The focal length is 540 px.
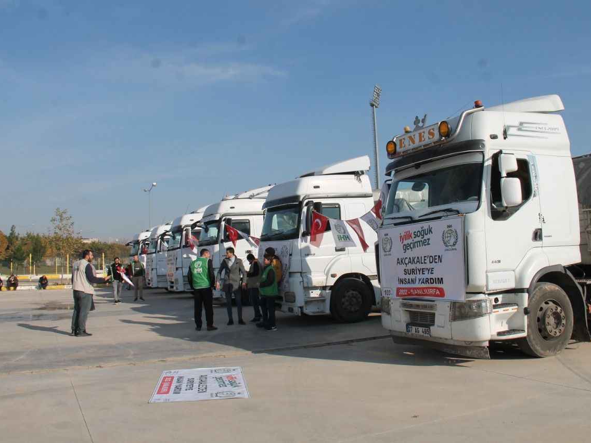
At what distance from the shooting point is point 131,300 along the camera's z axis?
22509 millimetres

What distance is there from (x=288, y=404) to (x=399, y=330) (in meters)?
2.65

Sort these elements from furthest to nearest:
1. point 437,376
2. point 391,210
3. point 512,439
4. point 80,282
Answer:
point 80,282, point 391,210, point 437,376, point 512,439

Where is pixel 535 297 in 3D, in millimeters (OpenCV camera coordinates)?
(3287, 1046, 7349)

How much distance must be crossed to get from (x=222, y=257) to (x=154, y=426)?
12.0 metres

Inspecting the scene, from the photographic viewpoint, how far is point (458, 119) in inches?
300

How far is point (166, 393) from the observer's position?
21.6 ft

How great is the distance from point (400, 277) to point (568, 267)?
2872mm

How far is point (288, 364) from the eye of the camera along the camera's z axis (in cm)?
813

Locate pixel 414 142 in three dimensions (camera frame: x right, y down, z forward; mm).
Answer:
(1785, -1191, 8081)

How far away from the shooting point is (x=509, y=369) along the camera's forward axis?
711 centimetres

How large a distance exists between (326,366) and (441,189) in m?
3.03

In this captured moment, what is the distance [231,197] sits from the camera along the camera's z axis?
18.8 meters

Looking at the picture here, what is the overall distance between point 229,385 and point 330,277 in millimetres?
4912

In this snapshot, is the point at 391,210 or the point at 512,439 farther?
the point at 391,210

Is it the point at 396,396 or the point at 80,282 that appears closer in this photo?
the point at 396,396

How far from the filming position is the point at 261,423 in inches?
210

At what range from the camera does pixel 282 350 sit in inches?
368

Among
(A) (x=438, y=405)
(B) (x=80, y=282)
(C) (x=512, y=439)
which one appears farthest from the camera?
(B) (x=80, y=282)

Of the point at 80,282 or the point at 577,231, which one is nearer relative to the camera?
the point at 577,231

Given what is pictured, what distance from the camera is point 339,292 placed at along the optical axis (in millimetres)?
11607

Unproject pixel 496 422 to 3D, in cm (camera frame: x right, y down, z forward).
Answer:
(188, 189, 502)

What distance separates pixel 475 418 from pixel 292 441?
180cm
